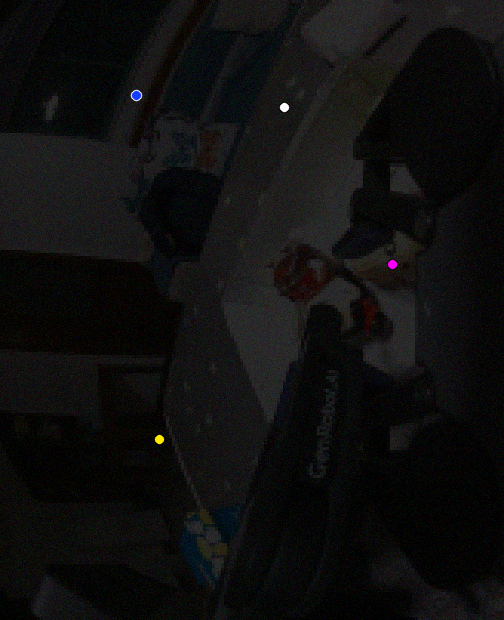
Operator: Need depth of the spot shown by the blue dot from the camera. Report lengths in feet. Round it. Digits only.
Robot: 5
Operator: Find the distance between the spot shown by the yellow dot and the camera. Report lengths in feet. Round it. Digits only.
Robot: 10
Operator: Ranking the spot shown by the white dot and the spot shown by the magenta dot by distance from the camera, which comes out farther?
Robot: spot shown by the white dot
